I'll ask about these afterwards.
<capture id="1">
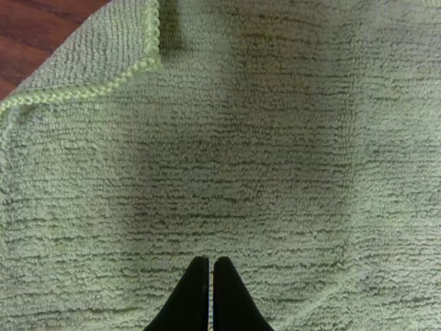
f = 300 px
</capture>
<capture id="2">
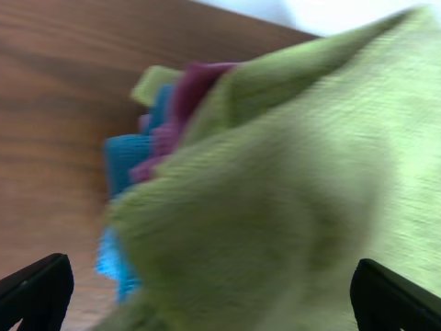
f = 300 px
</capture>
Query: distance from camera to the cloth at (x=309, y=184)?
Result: 105 mm.
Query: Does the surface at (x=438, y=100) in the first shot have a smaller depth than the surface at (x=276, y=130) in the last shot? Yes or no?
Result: No.
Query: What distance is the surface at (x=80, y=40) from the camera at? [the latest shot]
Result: 218 mm.
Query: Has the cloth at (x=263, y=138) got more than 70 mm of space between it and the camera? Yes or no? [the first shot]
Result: Yes.
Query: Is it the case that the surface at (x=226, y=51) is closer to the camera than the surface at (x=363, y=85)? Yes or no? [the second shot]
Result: No.
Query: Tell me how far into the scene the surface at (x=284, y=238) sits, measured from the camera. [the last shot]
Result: 103 mm.
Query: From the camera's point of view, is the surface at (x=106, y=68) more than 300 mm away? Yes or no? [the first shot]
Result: No.
